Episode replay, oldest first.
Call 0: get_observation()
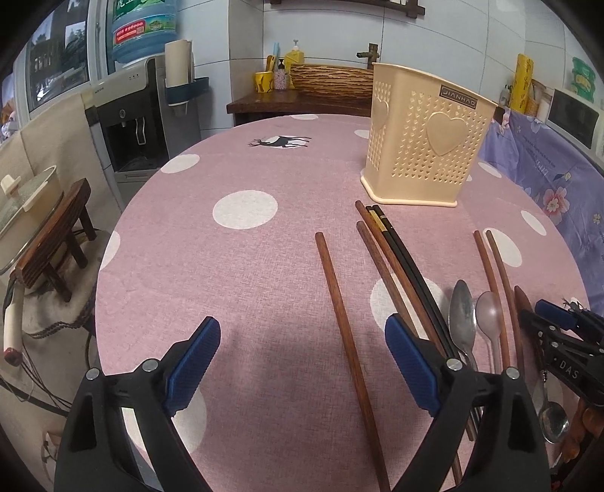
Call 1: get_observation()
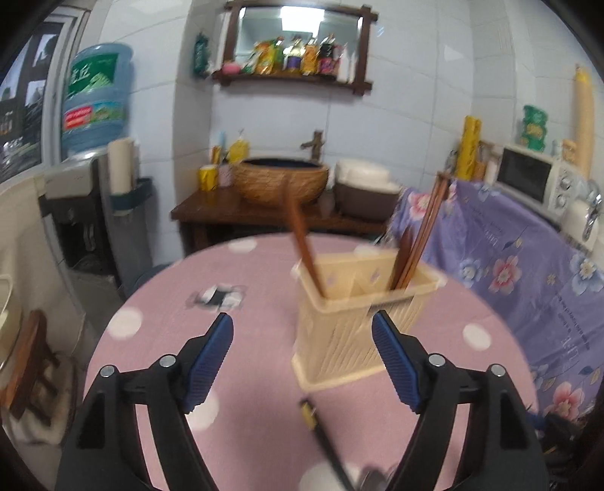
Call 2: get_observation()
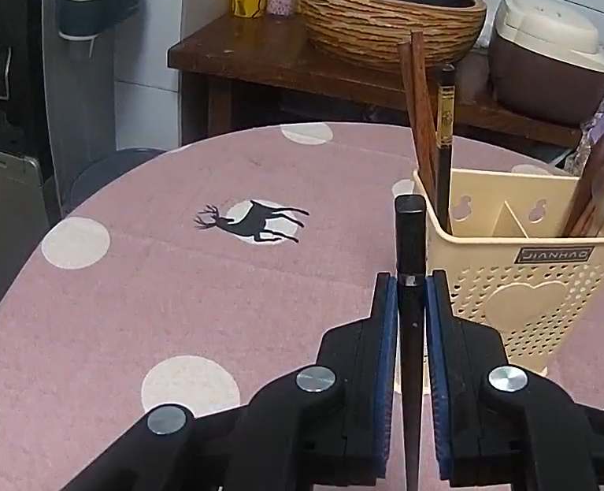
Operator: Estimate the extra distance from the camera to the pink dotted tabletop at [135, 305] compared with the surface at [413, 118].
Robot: 0.114 m
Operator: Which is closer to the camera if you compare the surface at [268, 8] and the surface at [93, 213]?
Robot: The surface at [93, 213]
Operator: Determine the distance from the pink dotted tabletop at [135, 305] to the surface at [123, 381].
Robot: 0.074 m
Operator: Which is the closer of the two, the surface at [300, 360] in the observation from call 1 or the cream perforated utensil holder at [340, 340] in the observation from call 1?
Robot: The cream perforated utensil holder at [340, 340] in the observation from call 1
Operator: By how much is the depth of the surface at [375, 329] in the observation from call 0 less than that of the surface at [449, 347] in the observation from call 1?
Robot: 0.170 m
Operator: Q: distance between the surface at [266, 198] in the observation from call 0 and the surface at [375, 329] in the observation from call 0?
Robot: 0.176 m
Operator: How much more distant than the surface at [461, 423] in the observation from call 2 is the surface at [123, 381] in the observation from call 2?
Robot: 0.254 m
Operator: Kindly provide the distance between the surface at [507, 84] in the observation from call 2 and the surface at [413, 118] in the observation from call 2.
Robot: 0.597 m
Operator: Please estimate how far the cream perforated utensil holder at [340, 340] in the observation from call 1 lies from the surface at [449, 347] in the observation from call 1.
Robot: 0.258 m
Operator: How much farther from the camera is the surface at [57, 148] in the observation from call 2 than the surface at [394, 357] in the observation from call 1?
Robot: 0.744 m
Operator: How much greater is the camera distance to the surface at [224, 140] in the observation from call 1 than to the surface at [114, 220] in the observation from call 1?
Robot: 0.438 m
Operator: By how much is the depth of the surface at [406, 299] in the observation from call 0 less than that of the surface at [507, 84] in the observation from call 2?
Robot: 0.583 m
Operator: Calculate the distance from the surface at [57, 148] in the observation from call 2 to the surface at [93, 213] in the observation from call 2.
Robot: 0.472 m
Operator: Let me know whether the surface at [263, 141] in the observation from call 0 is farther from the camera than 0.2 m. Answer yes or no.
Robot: Yes
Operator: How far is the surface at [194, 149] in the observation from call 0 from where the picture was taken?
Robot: 0.362 m
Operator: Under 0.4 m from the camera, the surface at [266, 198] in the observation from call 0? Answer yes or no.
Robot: Yes
